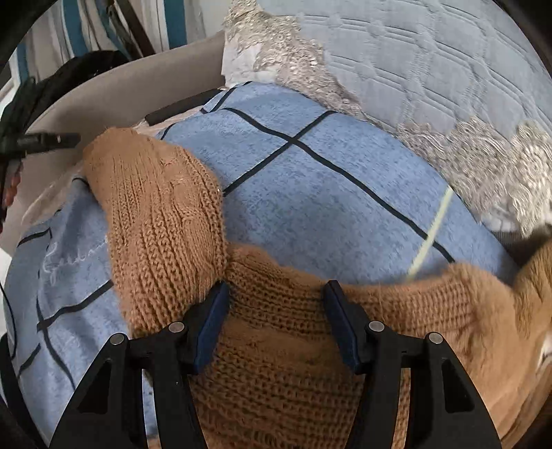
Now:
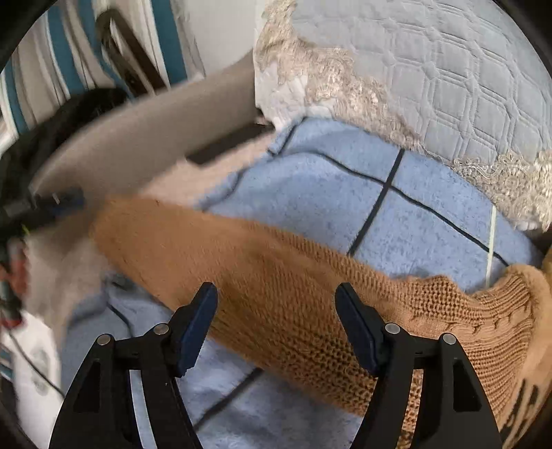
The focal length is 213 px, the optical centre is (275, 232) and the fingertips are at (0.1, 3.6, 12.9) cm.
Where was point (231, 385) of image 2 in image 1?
[85, 293]
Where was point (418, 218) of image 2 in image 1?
[319, 176]
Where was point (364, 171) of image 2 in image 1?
[274, 127]
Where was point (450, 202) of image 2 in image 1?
[378, 169]
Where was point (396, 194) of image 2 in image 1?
[300, 150]
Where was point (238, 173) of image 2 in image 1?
[167, 128]
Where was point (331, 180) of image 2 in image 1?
[237, 135]
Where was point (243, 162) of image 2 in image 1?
[183, 120]
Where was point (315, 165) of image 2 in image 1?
[228, 121]
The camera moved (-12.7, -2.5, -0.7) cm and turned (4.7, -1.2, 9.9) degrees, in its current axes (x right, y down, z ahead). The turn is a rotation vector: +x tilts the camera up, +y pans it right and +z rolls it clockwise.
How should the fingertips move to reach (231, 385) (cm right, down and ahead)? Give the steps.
Match in image 1: (85, 293)
Lens distortion: too large to triangulate
Depth ≈ 13.3 cm
Right of the camera ≈ -3.5 cm
Down from the camera ≈ 12.1 cm
From the fingertips = (right, down, depth) − fingertips = (-3.5, 12.1, 13.3) − (0.1, 3.6, 12.9) = (-3.6, 8.5, 0.4) cm
If I closed now, would that point be between the fingertips? no
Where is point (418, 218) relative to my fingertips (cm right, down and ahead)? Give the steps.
Match in image 1: (319, 176)
Lens distortion: too large to triangulate
Depth ≈ 21.6 cm
Right of the camera ≈ 17.4 cm
Down from the camera ≈ -1.7 cm
From the fingertips = (right, down, depth) − fingertips = (17.4, -1.7, 21.6) − (0.1, 3.6, 12.9) = (17.3, -5.3, 8.7) cm
If I closed now, would that point be between the fingertips? no
